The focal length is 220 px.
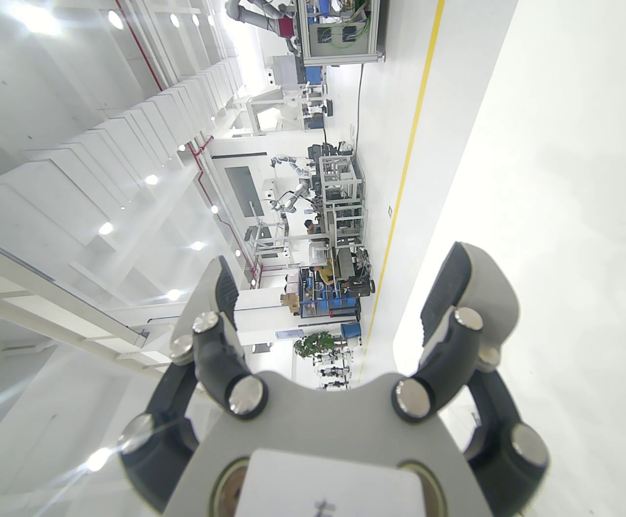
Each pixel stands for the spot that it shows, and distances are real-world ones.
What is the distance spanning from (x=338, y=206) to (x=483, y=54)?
3165mm

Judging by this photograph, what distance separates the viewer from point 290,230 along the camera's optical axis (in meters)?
5.137

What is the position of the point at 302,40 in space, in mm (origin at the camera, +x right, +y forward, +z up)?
(-304, 2286, 2113)

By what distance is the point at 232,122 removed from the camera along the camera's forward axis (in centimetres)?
636.4

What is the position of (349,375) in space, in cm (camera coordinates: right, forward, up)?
(54.7, 660.1, -406.7)

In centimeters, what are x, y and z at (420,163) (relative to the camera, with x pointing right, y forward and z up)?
(77.8, 190.9, 68.7)

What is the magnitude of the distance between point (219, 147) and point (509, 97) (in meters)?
7.386

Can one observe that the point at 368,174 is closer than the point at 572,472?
No

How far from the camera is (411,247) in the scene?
88.35 inches

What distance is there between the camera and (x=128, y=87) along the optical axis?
14.385 feet

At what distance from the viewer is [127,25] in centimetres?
424.6

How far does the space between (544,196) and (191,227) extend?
6.889 meters

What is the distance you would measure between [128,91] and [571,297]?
6766 millimetres

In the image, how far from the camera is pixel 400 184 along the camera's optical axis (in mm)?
2356

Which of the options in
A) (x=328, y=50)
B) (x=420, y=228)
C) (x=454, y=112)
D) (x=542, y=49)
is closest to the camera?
(x=542, y=49)

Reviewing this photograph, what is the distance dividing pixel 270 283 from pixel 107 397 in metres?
4.192

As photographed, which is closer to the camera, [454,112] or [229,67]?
[454,112]

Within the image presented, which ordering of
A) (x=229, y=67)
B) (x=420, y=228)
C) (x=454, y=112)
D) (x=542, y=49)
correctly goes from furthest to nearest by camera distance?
(x=229, y=67) > (x=420, y=228) > (x=454, y=112) > (x=542, y=49)

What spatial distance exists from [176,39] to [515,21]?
7494mm

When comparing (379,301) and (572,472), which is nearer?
(572,472)

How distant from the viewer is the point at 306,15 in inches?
82.89

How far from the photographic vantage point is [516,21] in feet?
0.736

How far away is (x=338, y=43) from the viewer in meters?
2.364
